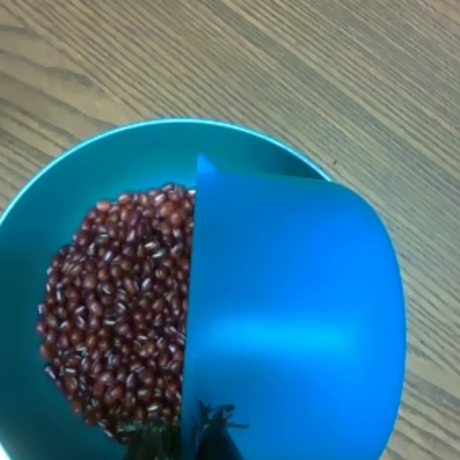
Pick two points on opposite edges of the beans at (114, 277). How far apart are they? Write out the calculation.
Actual span ≈ 11.1 cm
Edges: (104, 428), (120, 194)
Span in pixels = √((120 − 104)² + (428 − 194)²) = 235 px
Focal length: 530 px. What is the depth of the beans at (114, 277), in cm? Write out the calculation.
Depth = focal length × actual span / span in pixels = 530 × 11.1 / 235 = 25.0 cm
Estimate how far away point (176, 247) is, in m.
0.25
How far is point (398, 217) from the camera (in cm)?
31.4
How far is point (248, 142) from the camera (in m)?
0.21
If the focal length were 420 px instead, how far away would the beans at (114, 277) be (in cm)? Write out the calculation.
Depth = focal length × actual span / span in pixels = 420 × 11.1 / 235 = 19.8 cm
